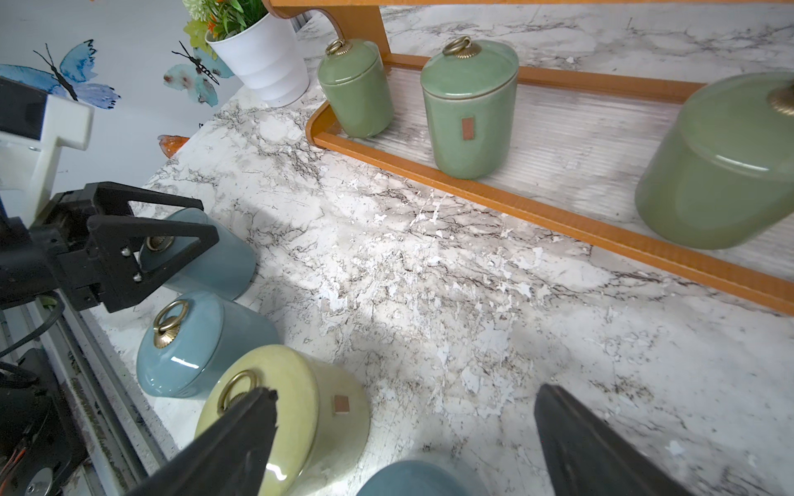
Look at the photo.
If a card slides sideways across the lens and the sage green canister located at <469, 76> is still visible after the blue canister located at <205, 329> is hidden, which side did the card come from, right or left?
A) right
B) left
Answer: B)
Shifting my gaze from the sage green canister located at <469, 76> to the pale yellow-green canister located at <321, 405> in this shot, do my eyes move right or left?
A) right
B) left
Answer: B)
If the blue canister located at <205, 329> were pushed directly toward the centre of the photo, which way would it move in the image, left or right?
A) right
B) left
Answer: A)
